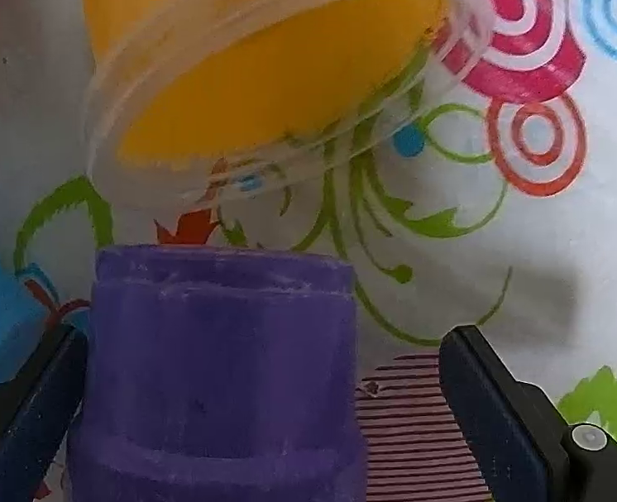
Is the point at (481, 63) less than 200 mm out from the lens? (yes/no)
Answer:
Yes
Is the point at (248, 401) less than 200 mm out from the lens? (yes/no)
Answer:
Yes
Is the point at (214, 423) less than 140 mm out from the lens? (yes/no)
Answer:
Yes
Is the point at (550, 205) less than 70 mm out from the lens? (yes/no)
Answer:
No
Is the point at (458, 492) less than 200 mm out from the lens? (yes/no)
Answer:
Yes
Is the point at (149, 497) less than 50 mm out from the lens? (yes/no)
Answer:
No
